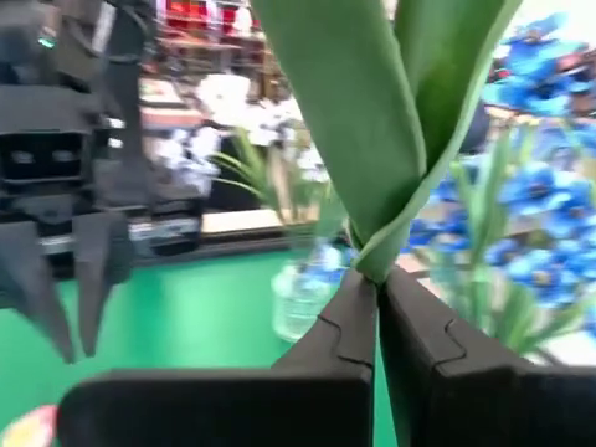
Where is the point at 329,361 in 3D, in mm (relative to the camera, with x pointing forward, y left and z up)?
(60, -5, -21)

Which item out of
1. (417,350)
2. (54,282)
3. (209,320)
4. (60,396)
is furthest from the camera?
(209,320)

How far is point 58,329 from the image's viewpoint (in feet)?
0.659

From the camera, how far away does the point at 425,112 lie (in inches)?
3.47

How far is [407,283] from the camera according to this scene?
9.1cm

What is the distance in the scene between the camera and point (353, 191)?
0.090 m

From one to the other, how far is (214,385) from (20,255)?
0.222 meters

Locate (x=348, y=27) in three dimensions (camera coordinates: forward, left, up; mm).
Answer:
(74, -10, 37)

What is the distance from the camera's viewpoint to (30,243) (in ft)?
0.712

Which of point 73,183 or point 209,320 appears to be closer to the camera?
point 73,183

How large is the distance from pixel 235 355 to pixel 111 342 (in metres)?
0.160

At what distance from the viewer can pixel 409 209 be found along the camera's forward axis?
90 millimetres

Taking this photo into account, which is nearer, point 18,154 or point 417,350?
point 417,350

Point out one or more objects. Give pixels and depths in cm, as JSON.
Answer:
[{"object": "leafy green stem", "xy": [375, 137], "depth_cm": 8.3}]

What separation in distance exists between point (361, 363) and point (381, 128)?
48 millimetres

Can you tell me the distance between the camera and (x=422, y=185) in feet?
0.290

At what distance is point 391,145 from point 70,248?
208 mm

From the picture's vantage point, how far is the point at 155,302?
608mm
